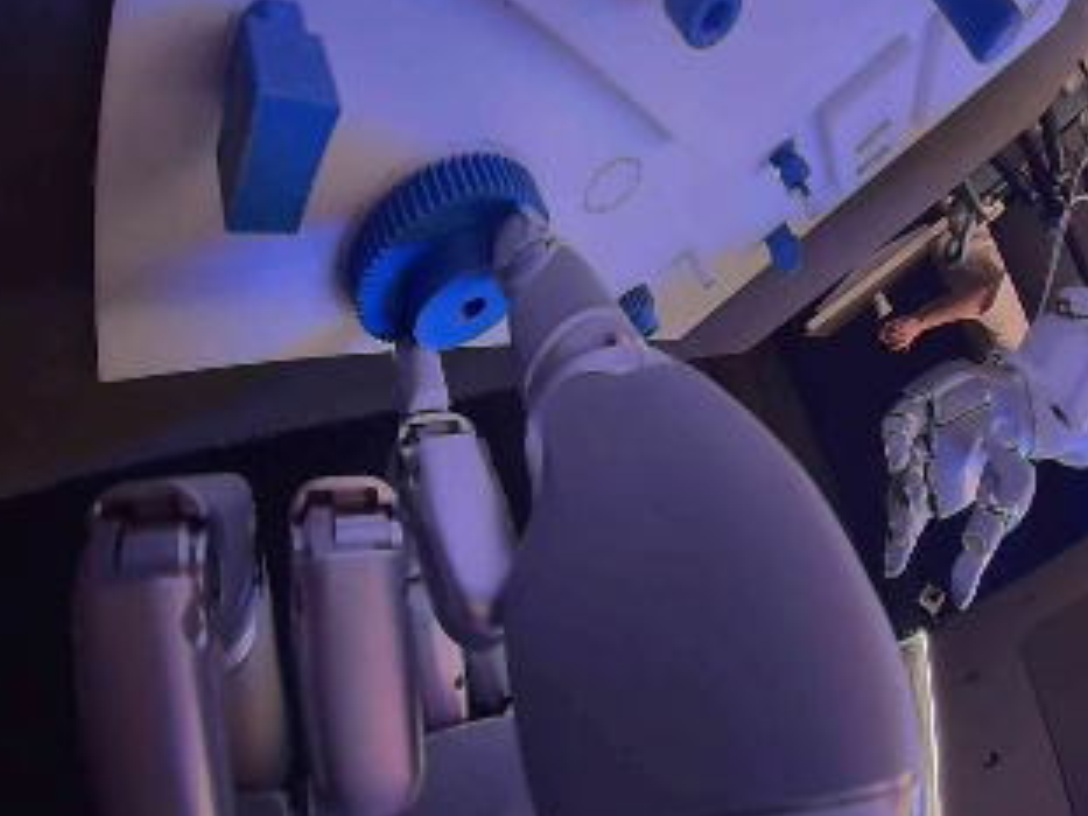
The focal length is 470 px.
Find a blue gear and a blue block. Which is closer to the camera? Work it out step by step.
Blue gear: pixel (421, 264), depth ≈ 11.4 cm
Blue block: pixel (281, 103), depth ≈ 4.8 cm
Compare the depths: 4.8 < 11.4
Closer: blue block
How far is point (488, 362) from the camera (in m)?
0.230
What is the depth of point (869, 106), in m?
0.165
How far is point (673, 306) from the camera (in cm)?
30.5
